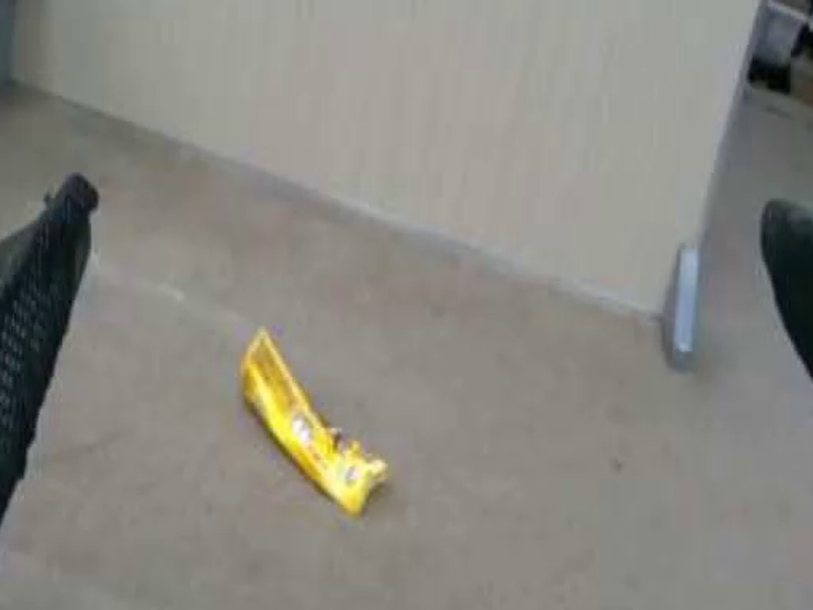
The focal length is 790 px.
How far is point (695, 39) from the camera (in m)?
1.201
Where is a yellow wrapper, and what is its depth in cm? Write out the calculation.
Position in the image: (310, 446)
Edge pixels: (244, 358), (369, 497)
Size in pixels = sqrt((369 - 244)^2 + (497 - 358)^2) = 187 px
True size ≈ 18.2 cm
Distance = focal length * true size / size in pixels = 790 * 18.2 / 187 = 76.9 cm
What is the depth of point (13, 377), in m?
0.090
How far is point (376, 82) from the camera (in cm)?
130.9
